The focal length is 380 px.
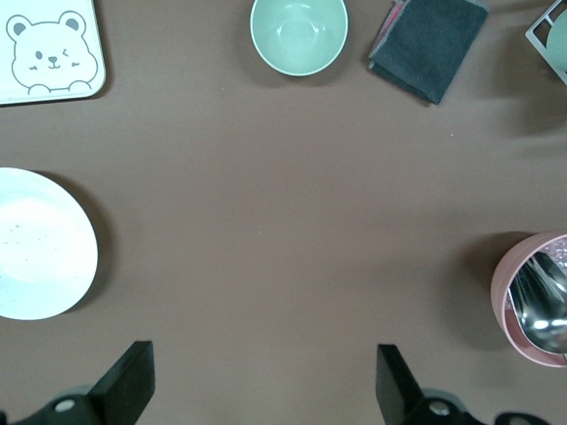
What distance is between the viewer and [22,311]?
1.860ft

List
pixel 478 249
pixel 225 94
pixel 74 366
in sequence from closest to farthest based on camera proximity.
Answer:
pixel 225 94 < pixel 478 249 < pixel 74 366

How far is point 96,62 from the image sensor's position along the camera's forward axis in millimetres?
518

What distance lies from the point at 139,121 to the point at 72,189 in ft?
0.468

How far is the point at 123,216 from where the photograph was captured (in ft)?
1.863

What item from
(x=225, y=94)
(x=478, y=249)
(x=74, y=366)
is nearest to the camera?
(x=225, y=94)

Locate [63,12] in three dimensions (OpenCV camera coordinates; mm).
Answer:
(-291, -265, 506)

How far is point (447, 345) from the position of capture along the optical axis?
0.612 metres

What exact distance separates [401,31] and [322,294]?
391 millimetres

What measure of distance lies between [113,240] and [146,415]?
309mm

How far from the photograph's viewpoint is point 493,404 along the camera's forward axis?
63.5 cm

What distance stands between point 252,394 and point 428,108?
0.530 metres

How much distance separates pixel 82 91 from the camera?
20.71 inches

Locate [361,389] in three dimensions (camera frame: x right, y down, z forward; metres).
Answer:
(0.132, 0.297, 0.628)

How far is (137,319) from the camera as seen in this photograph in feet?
1.976

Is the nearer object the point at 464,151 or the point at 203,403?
the point at 464,151

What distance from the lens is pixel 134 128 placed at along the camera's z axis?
54.1 cm

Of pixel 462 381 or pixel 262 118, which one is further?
pixel 462 381

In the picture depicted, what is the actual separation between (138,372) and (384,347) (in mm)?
91

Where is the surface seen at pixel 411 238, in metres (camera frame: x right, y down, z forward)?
(0.197, 0.040, 0.575)

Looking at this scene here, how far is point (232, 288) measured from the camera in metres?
0.591

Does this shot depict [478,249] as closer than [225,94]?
No

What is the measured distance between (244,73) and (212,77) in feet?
0.148
